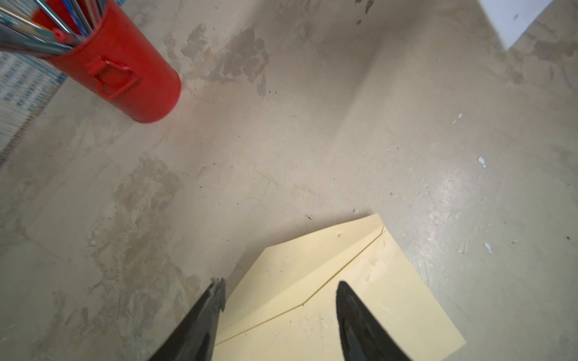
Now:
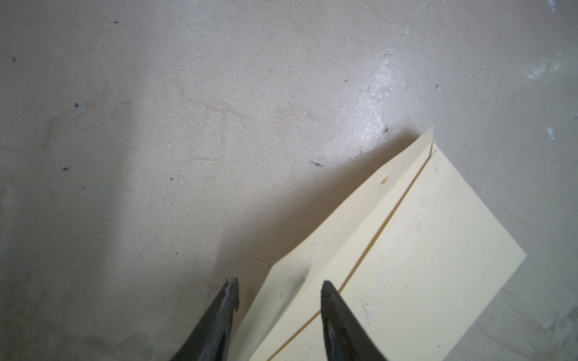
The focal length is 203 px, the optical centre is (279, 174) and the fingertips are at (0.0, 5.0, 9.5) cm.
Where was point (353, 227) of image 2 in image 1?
[320, 259]
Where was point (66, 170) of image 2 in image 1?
[200, 188]
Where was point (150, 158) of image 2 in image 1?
[232, 191]
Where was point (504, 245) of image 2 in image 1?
[440, 323]
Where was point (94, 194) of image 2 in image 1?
[206, 200]
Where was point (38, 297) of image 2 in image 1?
[168, 238]
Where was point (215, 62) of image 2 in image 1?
[272, 158]
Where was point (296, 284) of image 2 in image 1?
[278, 271]
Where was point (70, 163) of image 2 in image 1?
[203, 185]
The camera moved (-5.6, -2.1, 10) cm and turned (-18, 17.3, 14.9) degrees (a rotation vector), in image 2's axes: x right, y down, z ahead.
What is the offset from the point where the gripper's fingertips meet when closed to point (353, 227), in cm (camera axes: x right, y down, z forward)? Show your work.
In image 1: (320, 259)
Lens distortion: small
With the camera's turn undone = (320, 259) rotated by (18, -17.3, -14.9) degrees = (268, 186)
Parallax in x = 268 − 353 = -85 px
Pixels from centre = 268 − 279 = -11 px
Depth = (focal length × move right − pixels from centre × move ahead) / parallax = (203 × (-5.6) − (-11) × 10) / (-85) = (-1136.8 − (-110)) / (-85) = -1026.8 / (-85) = 12.1 cm
Right of the camera ≈ 4.4 cm
Down from the camera ≈ 3.0 cm
Offset = (right, down, depth) − fingertips = (4.4, 3.0, 12.1) − (0.0, 5.0, 9.5) = (4.4, -2.0, 2.6) cm
Between the fingers? no
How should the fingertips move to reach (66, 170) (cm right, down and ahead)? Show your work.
In image 1: (200, 188)
Lens distortion: small
With the camera's turn undone = (200, 188) rotated by (18, -17.3, -14.9) degrees = (115, 154)
Parallax in x = 115 − 66 = 49 px
Pixels from centre = 115 − 279 = -164 px
Depth = (focal length × move right − pixels from centre × move ahead) / parallax = (203 × (-5.6) − (-164) × 10) / 49 = (-1136.8 − (-1640)) / 49 = 503.2 / 49 = 10.3 cm
Right of the camera = (x − centre x) × depth / focal length = (66 − 279) × 10.3 / 203 = -10.8 cm
Down from the camera = (y − centre y) × depth / focal length = (170 − 174) × 10.3 / 203 = -0.2 cm
Offset = (right, down, depth) − fingertips = (-10.8, -0.2, 10.3) − (0.0, 5.0, 9.5) = (-10.8, -5.2, 0.8) cm
Between the fingers? no
